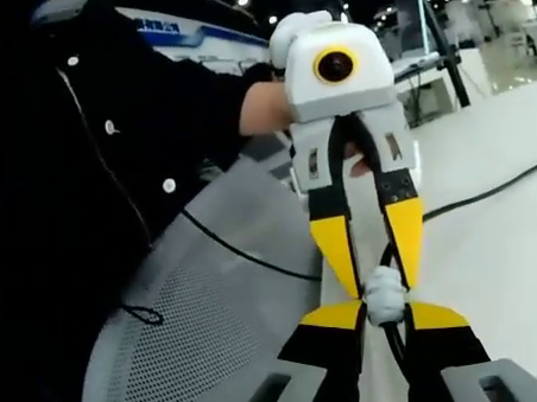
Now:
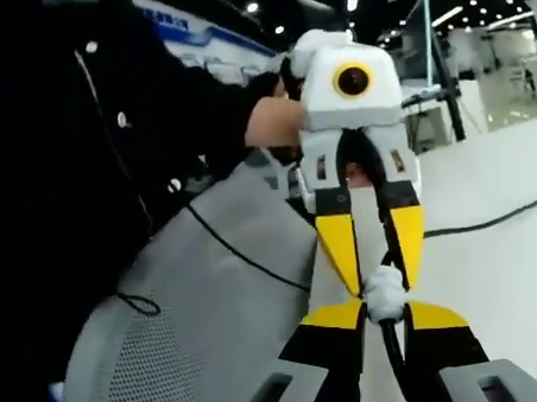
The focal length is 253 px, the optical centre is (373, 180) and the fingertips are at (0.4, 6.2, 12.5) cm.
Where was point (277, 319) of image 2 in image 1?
[289, 315]
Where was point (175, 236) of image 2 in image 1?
[174, 243]
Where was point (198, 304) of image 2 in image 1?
[205, 309]
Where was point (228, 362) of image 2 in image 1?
[240, 364]
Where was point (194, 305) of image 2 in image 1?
[200, 311]
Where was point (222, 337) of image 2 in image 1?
[232, 340]
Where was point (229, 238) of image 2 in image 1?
[232, 239]
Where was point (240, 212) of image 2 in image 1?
[242, 209]
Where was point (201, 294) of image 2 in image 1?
[206, 299]
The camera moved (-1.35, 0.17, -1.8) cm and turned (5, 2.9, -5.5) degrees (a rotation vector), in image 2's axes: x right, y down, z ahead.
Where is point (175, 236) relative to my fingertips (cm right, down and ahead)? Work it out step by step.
Same point in image 1: (174, 243)
Lens distortion: too large to triangulate
Depth by eye ≈ 21.0 cm
Right of the camera ≈ -21.9 cm
Down from the camera ≈ 6.2 cm
From the fingertips = (right, down, depth) - fingertips = (-21.9, 6.2, 21.0) - (0.4, 6.2, 12.5) = (-22.3, 0.0, 8.5) cm
Would closing now pinch that exact spot? no
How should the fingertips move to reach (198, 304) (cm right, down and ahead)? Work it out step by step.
Same point in image 1: (205, 309)
Lens distortion: too large to triangulate
Depth by eye ≈ 17.9 cm
Right of the camera ≈ -16.9 cm
Down from the camera ≈ 12.0 cm
From the fingertips = (right, down, depth) - fingertips = (-16.9, 12.0, 17.9) - (0.4, 6.2, 12.5) = (-17.3, 5.8, 5.4) cm
Would closing now pinch that exact spot? no
